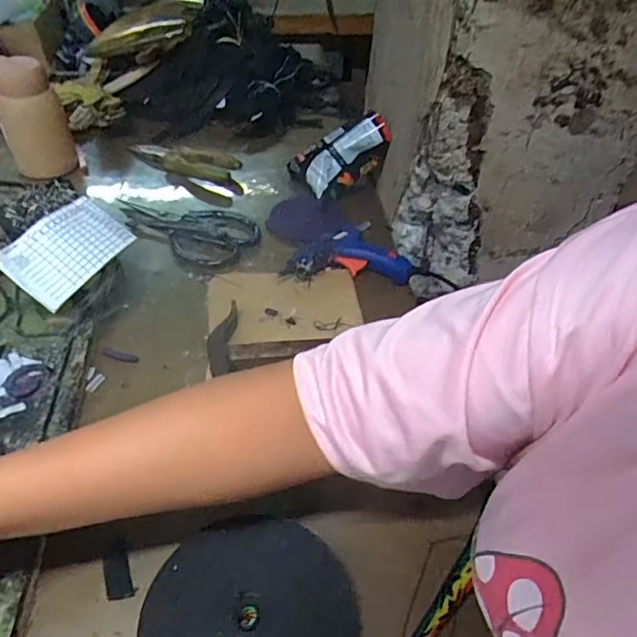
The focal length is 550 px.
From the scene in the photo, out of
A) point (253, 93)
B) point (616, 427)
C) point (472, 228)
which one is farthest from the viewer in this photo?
point (253, 93)

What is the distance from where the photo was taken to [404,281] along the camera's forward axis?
61.2cm

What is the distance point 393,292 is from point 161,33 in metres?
0.563

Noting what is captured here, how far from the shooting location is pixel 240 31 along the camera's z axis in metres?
0.888

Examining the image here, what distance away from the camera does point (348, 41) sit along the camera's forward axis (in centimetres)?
118.4

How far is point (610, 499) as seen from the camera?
23.1 centimetres

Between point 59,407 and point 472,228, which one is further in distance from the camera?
point 472,228

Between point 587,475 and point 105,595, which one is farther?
point 105,595

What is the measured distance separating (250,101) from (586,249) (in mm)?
712

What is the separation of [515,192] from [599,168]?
8.1 cm

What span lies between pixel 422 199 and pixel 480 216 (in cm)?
7.3

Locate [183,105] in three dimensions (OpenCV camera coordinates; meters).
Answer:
(-0.209, -0.330, 0.859)

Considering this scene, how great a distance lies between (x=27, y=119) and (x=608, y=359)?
711 millimetres

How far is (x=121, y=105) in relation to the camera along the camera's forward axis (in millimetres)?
796

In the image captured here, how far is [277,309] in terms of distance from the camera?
22.17 inches

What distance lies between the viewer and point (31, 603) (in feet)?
1.187

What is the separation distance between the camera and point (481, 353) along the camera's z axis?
0.862ft

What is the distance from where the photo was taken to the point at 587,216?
23.00 inches

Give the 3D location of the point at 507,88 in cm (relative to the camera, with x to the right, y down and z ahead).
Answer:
(16.3, -19.9, 47.9)

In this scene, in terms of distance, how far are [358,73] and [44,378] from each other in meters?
1.131

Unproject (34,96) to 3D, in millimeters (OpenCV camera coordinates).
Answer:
(-345, -270, 673)

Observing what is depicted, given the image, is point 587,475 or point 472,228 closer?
point 587,475

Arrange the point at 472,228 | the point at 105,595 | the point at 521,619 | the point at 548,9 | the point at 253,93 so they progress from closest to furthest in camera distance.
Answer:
the point at 521,619 → the point at 105,595 → the point at 548,9 → the point at 472,228 → the point at 253,93
